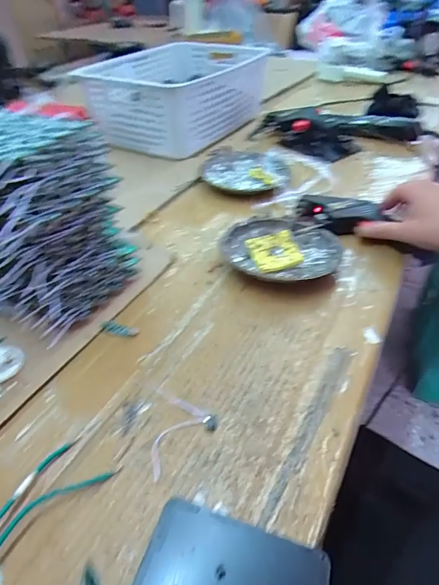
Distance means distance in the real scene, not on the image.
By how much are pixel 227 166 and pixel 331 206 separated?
0.761 ft

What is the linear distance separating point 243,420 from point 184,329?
0.118 meters

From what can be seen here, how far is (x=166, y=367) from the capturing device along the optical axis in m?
0.358

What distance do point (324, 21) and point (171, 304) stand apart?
1545 millimetres

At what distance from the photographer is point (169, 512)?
0.258 metres

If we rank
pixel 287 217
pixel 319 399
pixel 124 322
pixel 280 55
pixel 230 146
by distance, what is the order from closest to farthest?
1. pixel 319 399
2. pixel 124 322
3. pixel 287 217
4. pixel 230 146
5. pixel 280 55

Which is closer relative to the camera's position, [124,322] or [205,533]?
[205,533]

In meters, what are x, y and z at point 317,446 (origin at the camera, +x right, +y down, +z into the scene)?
(0.076, 0.120, 0.295)

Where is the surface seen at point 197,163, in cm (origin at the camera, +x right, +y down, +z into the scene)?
(-3.8, -22.8, 66.7)

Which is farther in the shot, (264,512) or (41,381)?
(41,381)

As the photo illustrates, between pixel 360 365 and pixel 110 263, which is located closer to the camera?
pixel 360 365

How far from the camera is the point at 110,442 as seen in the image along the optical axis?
0.301m

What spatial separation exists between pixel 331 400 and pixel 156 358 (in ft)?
0.539

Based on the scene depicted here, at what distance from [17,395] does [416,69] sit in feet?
4.508

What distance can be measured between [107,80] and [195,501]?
0.648 m

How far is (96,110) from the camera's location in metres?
0.693

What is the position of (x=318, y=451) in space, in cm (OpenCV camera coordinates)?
(7.6, 12.3, 29.2)

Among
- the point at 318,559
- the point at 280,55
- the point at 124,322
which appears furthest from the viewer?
the point at 280,55

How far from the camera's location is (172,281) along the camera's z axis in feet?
1.473

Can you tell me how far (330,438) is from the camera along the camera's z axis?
299 millimetres

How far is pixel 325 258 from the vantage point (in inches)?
18.48

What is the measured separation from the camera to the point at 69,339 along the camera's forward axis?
0.372m

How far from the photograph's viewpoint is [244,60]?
2.918 ft
